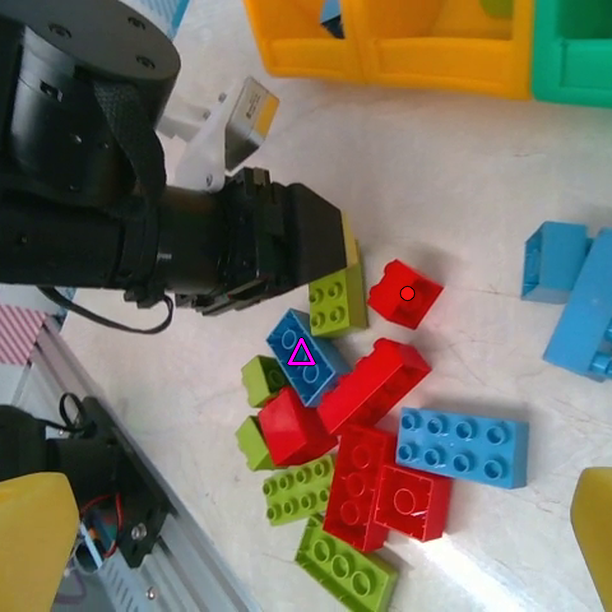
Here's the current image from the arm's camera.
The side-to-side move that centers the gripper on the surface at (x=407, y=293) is 2 inches to the right.
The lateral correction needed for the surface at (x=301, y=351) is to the left.
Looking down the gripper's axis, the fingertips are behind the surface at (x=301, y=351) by 9 inches.
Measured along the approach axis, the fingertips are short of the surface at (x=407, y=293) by 7 inches.
